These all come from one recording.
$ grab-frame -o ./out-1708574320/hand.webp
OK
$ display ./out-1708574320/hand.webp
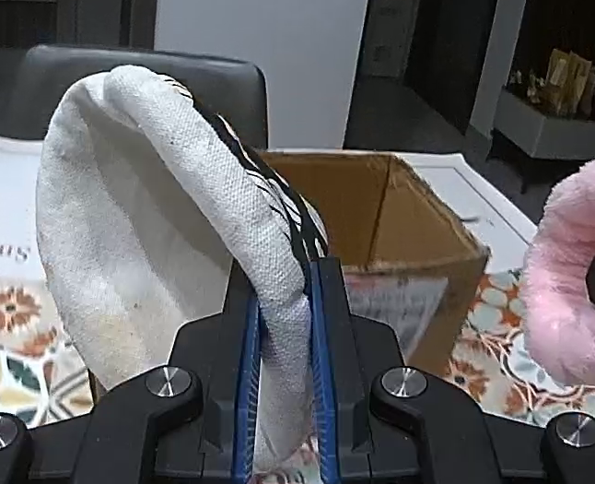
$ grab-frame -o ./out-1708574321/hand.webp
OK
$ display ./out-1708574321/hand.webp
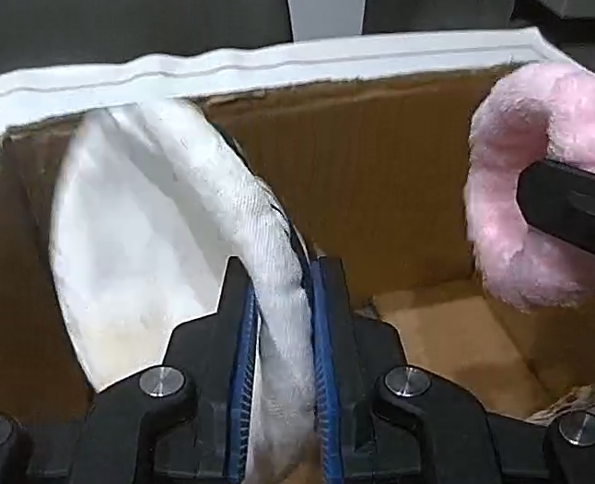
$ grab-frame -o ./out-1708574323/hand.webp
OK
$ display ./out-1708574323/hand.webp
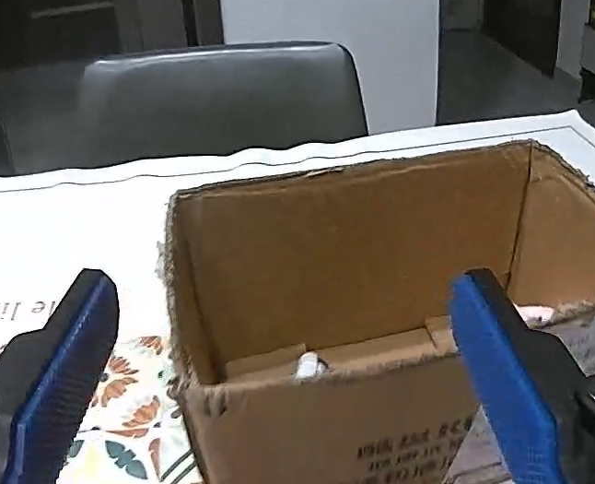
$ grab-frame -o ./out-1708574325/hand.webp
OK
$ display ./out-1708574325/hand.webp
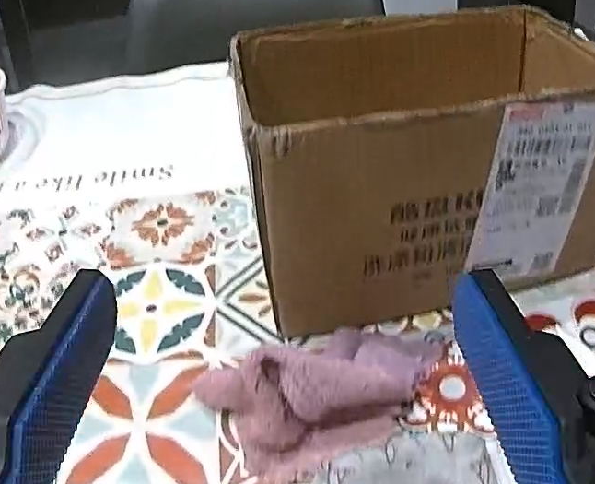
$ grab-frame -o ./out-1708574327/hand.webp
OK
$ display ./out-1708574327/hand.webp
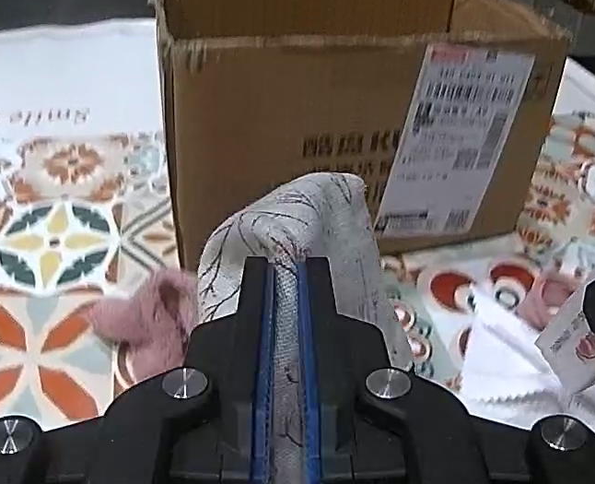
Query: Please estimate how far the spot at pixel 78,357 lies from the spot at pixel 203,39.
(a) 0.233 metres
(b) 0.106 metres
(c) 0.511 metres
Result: a
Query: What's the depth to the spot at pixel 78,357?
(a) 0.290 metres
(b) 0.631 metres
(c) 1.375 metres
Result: a
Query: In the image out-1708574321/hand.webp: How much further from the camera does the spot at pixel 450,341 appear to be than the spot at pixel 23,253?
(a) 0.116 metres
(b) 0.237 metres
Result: a
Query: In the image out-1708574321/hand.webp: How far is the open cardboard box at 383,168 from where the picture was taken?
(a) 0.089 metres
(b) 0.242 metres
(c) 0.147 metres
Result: b
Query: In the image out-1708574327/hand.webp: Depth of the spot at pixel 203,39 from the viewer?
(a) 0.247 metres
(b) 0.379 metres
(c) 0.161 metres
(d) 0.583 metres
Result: b
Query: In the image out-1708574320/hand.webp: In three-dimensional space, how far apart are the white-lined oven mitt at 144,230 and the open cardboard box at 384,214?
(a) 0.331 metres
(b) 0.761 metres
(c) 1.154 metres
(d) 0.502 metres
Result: a
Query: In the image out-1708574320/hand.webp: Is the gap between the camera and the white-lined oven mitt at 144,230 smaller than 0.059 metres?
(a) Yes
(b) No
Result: b
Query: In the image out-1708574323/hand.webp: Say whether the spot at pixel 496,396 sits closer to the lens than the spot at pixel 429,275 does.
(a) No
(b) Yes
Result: b
